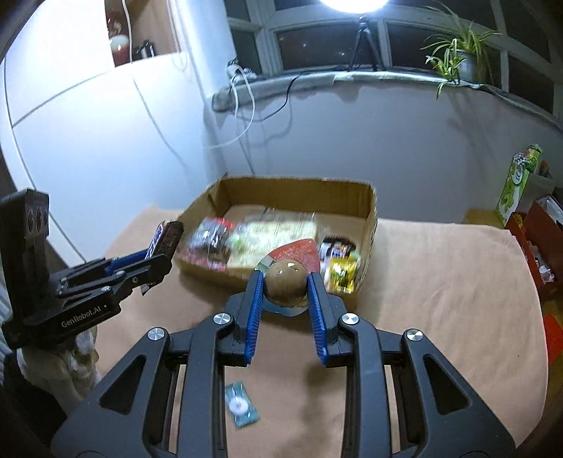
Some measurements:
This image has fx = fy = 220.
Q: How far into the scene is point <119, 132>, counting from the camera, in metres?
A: Its depth is about 0.391m.
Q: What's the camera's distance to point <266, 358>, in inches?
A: Roughly 7.4in.
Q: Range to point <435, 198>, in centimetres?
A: 61.8cm from the camera.
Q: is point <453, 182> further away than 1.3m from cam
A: no
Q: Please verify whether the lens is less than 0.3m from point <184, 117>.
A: no
